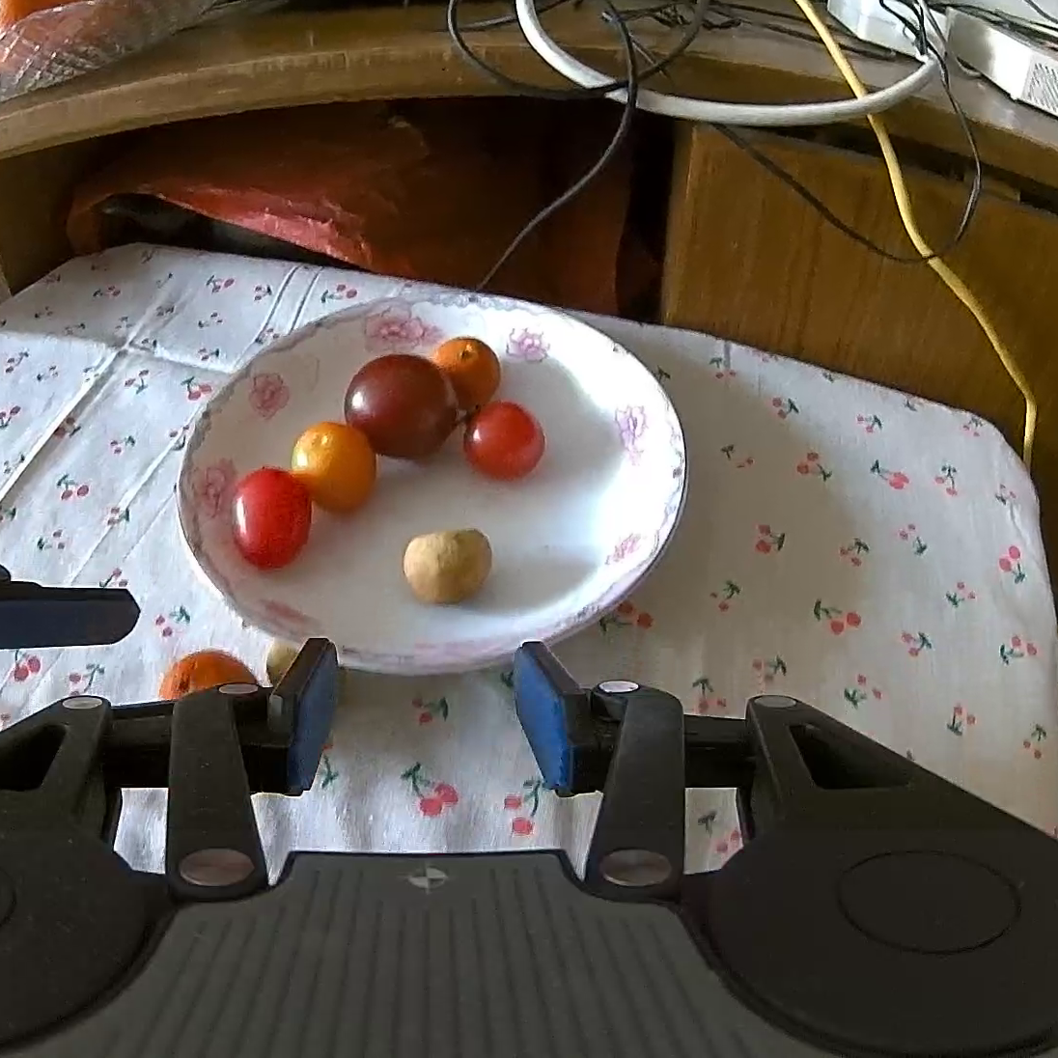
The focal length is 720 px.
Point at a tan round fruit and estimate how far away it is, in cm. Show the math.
Location: (446, 566)
Opposite edges: (403, 568), (490, 568)
Size in the image = 490 - 403 = 87 px
Physical size ~ 2.8 cm
Distance from the camera = focal length * physical size / size in the image = 720 * 2.8 / 87 = 23.2 cm
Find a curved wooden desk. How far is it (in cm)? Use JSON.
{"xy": [331, 65], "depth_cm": 25.3}
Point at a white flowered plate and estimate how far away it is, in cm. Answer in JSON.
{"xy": [583, 479], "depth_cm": 26.6}
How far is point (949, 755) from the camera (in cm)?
17.8
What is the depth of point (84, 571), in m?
0.262
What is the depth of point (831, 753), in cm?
7.2
